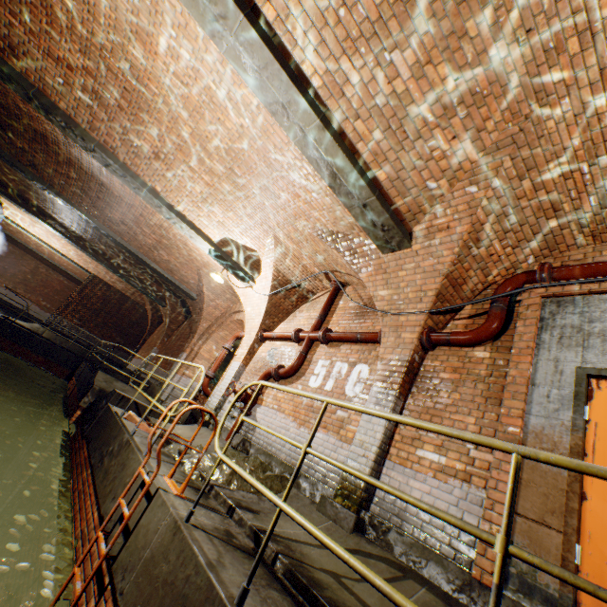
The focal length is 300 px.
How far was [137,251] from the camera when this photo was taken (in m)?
11.4

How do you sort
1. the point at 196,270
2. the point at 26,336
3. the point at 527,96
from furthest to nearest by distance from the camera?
the point at 26,336 → the point at 196,270 → the point at 527,96

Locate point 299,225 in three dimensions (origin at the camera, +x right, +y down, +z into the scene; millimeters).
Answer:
(-89, -1633, 6336)

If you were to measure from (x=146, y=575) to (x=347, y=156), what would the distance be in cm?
474

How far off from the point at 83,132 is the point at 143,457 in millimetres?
6719

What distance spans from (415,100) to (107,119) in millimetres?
6023

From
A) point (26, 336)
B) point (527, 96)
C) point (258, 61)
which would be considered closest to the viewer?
point (527, 96)

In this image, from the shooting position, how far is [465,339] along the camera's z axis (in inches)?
165

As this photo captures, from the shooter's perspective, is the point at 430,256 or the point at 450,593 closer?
the point at 450,593

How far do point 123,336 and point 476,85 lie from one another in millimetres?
21551

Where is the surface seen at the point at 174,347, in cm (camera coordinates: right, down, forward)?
(-625, 213, 1466)

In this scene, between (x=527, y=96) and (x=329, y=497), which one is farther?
(x=329, y=497)

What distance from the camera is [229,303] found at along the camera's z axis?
1213cm

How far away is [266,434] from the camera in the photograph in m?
6.08

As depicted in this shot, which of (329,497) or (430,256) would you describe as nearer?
(329,497)

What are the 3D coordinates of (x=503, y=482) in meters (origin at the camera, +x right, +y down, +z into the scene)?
(1.96, 1.75, 2.97)

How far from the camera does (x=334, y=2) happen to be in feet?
9.86

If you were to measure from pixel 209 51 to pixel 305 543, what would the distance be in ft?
19.5

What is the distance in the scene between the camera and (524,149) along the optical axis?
3.40m

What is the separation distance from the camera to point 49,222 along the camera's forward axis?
13.8 metres

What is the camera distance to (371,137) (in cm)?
386

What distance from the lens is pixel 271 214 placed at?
6527mm

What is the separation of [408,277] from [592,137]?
8.37 feet
